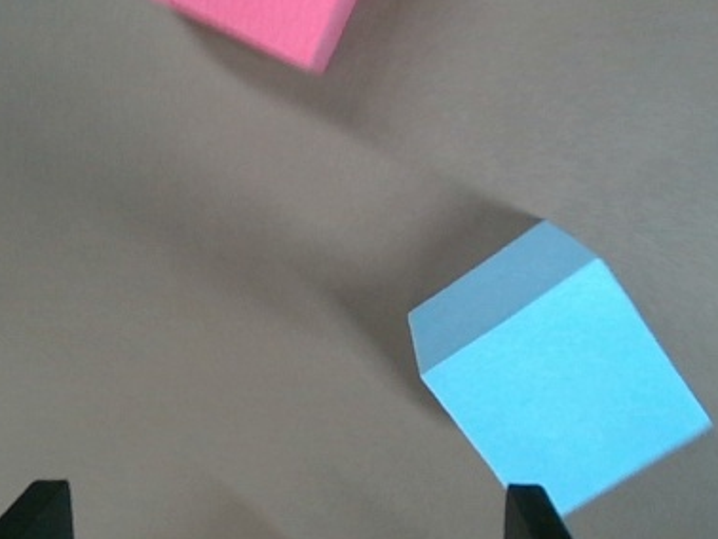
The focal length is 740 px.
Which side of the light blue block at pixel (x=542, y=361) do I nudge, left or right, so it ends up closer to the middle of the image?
Right.
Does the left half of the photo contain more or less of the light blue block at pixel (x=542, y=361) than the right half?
Less.
